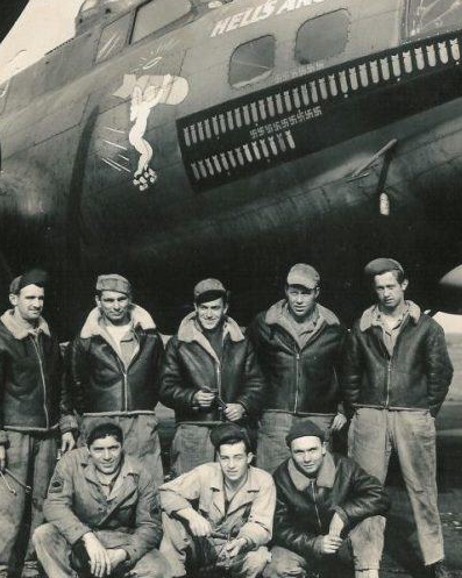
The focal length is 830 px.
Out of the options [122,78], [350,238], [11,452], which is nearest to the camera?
[11,452]

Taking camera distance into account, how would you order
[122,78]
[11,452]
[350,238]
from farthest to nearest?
[122,78] → [350,238] → [11,452]

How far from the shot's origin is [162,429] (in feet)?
52.7

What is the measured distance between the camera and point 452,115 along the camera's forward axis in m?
5.90

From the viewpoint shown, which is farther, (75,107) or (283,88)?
(75,107)

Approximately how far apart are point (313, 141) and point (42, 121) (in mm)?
3724

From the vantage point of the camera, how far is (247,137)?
6677 mm

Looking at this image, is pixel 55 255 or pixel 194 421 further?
pixel 55 255

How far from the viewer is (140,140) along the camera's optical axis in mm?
7372

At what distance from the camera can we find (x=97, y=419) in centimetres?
579

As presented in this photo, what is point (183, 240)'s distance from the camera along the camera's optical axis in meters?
7.33

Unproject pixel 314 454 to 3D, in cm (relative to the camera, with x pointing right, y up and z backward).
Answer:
(51, -102, -514)

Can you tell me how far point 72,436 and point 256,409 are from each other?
131cm

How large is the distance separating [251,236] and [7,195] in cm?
296

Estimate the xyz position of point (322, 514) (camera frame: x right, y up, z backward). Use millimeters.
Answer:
(566, -1390, -5155)

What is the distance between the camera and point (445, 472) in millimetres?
10080

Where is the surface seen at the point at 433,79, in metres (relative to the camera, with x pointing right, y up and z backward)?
(1.42, 1.47, -5.86)

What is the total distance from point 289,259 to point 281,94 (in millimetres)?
1362

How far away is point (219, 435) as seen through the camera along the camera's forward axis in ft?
17.1

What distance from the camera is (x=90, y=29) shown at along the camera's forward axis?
959cm

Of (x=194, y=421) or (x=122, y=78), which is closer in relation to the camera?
(x=194, y=421)

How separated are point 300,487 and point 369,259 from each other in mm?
2228

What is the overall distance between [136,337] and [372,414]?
172 centimetres
